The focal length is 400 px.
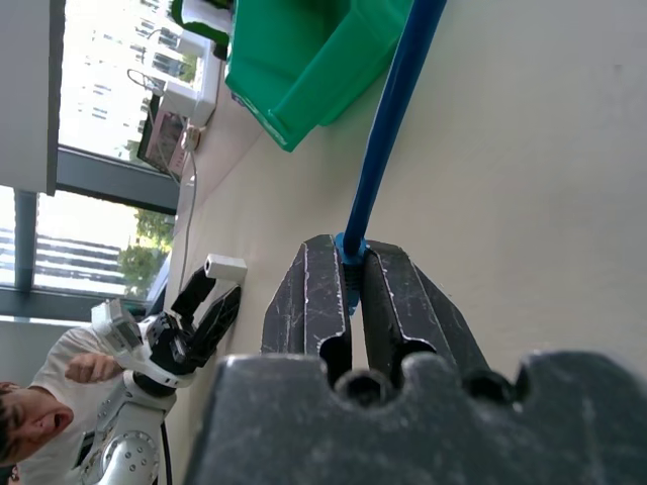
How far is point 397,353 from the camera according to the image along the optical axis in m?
0.06

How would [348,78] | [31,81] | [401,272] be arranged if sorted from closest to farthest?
[401,272]
[348,78]
[31,81]

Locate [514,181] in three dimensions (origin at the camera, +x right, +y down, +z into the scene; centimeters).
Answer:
(7.4, -2.3, 15.0)

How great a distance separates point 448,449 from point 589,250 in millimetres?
108

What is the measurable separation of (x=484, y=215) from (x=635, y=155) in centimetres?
5.3

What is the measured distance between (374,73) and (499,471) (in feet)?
0.78

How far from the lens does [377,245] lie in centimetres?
9.1

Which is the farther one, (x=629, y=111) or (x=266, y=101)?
(x=266, y=101)

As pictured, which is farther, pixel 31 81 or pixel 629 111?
pixel 31 81

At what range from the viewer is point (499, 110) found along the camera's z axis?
0.16 m

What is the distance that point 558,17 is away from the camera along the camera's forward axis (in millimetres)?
148

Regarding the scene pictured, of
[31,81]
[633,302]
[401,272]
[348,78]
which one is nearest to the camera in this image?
[401,272]

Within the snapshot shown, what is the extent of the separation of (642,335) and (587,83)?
84 mm

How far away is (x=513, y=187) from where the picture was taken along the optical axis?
15.0 centimetres

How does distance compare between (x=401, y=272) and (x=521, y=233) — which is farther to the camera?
(x=521, y=233)

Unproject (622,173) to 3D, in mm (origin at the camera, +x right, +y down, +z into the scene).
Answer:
(91, -20, 118)

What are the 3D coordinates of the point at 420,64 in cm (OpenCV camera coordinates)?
(1.8, -3.1, 6.9)

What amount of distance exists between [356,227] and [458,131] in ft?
0.38

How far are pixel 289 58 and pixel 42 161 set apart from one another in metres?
1.06

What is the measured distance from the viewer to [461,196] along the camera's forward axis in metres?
0.17

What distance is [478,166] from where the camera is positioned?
166 millimetres

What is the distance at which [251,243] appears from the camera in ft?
1.26

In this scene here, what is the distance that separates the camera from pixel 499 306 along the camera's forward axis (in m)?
0.14
